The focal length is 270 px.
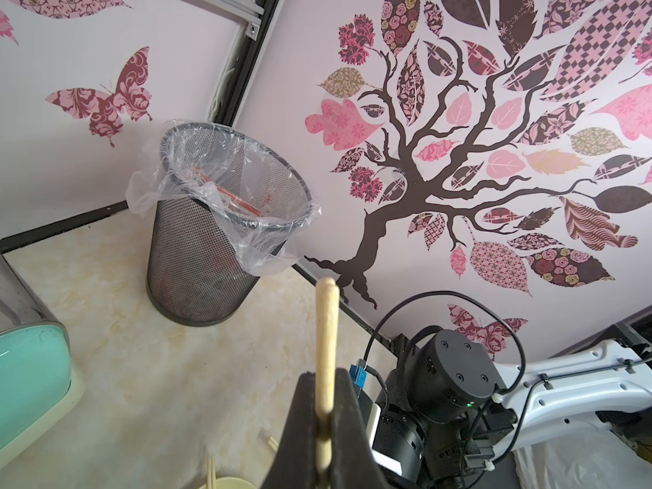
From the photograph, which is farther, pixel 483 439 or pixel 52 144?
pixel 52 144

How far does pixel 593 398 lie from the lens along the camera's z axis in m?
0.31

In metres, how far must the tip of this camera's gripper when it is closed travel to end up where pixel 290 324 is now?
0.54

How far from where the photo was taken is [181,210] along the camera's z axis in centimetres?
35.4

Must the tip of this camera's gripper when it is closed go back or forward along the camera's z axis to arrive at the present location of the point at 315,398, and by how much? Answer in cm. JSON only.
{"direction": "back", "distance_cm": 1.9}

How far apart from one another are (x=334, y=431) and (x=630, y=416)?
1.578 feet

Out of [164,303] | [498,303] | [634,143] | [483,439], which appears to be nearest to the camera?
[483,439]

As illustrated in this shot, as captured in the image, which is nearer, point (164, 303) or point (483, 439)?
point (483, 439)

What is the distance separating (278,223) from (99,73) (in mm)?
383

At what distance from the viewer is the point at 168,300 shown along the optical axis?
458 millimetres

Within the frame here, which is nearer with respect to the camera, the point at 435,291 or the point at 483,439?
the point at 483,439

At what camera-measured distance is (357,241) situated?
757mm

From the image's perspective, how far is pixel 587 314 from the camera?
64.2 cm

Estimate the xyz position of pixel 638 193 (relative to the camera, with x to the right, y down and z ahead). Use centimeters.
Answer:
(58.9, -9.0, 52.8)

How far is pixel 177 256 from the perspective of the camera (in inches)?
15.77

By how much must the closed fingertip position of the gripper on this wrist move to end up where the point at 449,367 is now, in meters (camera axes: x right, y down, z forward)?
(0.107, 0.050, 0.141)

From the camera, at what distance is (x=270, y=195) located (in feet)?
1.73

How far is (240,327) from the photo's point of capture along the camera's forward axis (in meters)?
0.55

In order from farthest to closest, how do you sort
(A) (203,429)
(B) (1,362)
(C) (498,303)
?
1. (C) (498,303)
2. (A) (203,429)
3. (B) (1,362)

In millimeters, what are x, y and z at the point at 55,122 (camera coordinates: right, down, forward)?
(-426, -180, 409)

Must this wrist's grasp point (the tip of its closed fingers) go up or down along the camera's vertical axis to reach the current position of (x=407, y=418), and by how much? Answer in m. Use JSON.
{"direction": "down", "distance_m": 0.109}

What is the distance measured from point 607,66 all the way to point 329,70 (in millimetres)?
507

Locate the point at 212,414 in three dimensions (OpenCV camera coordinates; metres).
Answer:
(-0.176, 0.245, 0.426)

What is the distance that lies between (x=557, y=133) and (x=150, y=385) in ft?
2.69

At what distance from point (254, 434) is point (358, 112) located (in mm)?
629

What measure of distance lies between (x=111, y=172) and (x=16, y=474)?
46.9cm

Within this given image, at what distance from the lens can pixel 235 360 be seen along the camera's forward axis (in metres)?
0.50
